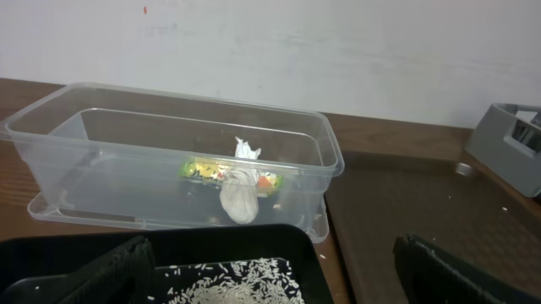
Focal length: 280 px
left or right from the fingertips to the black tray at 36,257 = left
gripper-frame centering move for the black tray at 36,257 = 7.7 inches left and 4.2 inches down
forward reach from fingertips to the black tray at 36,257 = 3.6 inches
